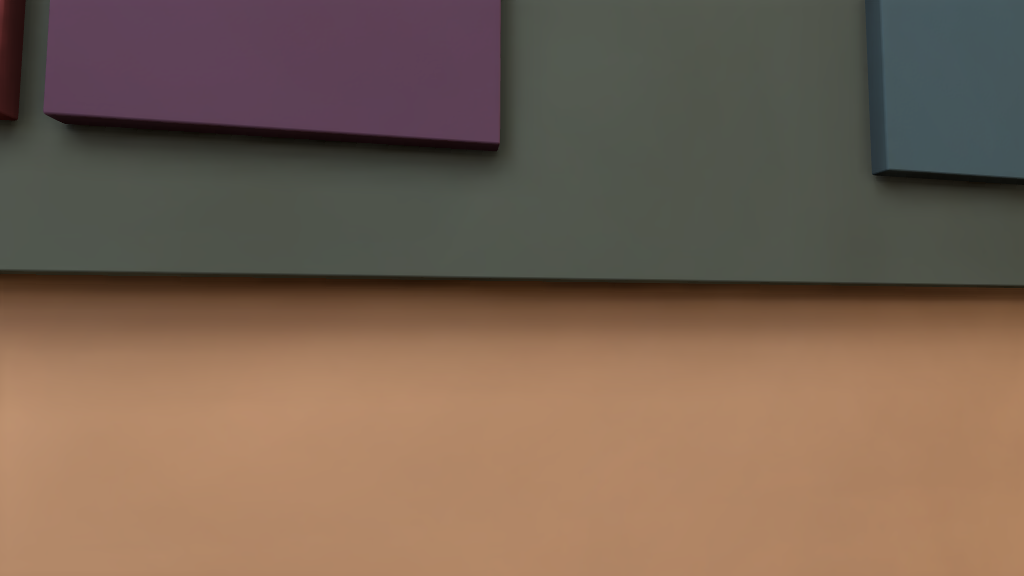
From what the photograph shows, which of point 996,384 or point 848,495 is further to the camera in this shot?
point 996,384

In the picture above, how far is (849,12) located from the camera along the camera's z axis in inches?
14.71

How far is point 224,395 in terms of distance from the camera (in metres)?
0.312

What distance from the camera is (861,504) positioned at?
1.295ft

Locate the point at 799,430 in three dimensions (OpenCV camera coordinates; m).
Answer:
(0.277, 0.137, 0.388)

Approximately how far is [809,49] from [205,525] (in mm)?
643

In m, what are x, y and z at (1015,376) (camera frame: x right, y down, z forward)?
(0.539, 0.095, 0.431)

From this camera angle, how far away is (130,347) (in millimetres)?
304

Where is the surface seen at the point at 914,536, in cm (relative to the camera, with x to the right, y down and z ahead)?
(40.2, 24.8, 40.2)

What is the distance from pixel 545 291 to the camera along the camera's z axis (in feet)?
1.166

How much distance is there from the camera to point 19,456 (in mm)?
290

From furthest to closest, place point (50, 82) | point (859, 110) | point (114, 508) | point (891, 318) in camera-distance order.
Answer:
1. point (891, 318)
2. point (859, 110)
3. point (114, 508)
4. point (50, 82)

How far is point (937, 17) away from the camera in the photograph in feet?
1.219

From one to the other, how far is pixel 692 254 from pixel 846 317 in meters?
0.202

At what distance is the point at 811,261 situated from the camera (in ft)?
1.165

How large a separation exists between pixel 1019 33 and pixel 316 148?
652mm

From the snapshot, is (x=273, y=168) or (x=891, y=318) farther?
(x=891, y=318)

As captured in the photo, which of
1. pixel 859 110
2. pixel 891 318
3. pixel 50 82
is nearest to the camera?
pixel 50 82

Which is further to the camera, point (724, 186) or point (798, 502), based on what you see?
point (798, 502)

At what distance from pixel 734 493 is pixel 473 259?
0.325m

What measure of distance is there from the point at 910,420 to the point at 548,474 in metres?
0.378

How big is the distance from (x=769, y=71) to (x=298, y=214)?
413mm

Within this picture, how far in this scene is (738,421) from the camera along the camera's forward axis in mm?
378
